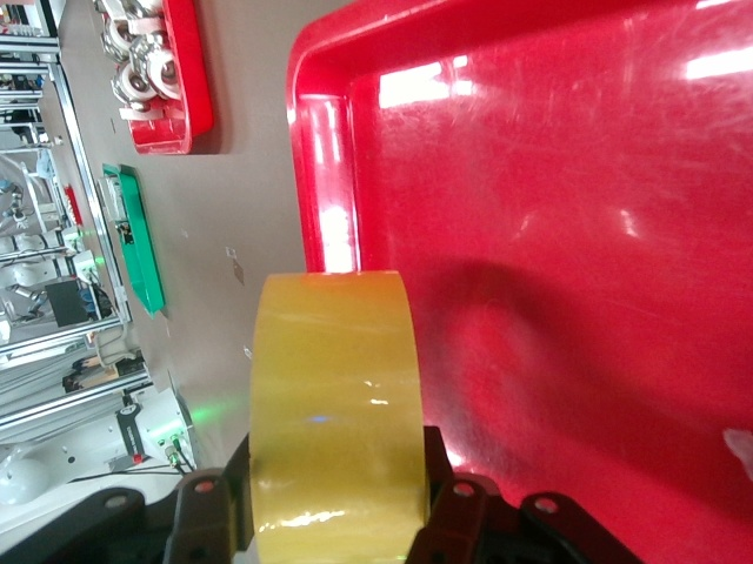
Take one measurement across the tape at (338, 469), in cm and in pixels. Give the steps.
Physical size ≈ 4.7 cm
Edges: (251, 421), (422, 416)
Apparent size = √((422 − 251)² + (421 − 416)²) = 171 px
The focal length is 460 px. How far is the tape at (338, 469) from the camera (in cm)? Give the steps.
Distance from the camera = focal length × physical size / apparent size = 460 × 4.7 / 171 = 12.6 cm
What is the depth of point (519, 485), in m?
0.23
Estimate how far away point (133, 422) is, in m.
1.12
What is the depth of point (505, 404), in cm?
22.2
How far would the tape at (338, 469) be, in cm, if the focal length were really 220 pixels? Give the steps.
Distance from the camera = focal length × physical size / apparent size = 220 × 4.7 / 171 = 6.0 cm
